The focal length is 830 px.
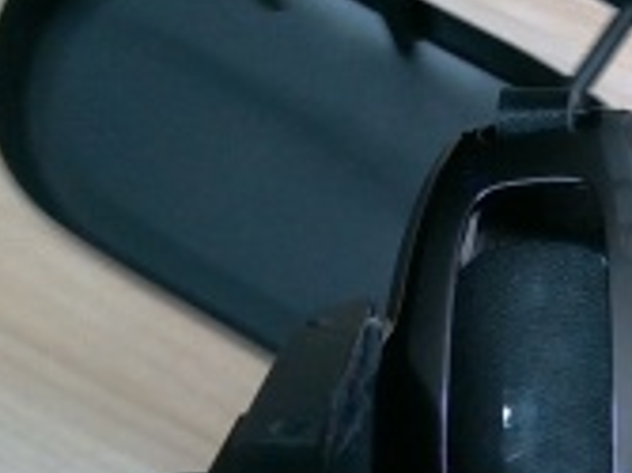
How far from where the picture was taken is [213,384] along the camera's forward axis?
0.363 meters

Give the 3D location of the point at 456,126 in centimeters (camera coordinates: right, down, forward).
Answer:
(6.1, -4.7, 35.3)

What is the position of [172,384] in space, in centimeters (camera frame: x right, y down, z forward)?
(-6.0, 6.4, 36.7)

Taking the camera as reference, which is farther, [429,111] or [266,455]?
[429,111]

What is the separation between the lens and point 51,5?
405 millimetres

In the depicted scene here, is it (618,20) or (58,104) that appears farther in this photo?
(58,104)

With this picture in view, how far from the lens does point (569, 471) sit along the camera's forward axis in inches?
3.19

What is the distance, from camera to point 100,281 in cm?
38.3

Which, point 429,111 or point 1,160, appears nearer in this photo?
point 429,111

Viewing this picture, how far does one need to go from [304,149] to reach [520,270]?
0.283 meters

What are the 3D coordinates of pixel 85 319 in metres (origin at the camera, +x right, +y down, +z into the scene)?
(-0.098, 0.037, 0.382)

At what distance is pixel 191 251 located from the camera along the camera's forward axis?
375mm

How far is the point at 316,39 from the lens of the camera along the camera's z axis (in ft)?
1.231

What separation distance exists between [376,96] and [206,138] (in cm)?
7.7

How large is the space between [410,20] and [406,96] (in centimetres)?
3.2

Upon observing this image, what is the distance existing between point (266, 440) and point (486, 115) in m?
0.298

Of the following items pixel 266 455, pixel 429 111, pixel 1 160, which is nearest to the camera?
pixel 266 455

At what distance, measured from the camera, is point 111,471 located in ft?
1.208

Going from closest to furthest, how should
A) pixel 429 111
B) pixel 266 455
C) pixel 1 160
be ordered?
1. pixel 266 455
2. pixel 429 111
3. pixel 1 160

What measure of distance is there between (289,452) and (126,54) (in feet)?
1.149

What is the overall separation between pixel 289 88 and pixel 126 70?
7.5 cm

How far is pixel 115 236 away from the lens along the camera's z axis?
15.13 inches

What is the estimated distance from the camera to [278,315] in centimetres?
36.0
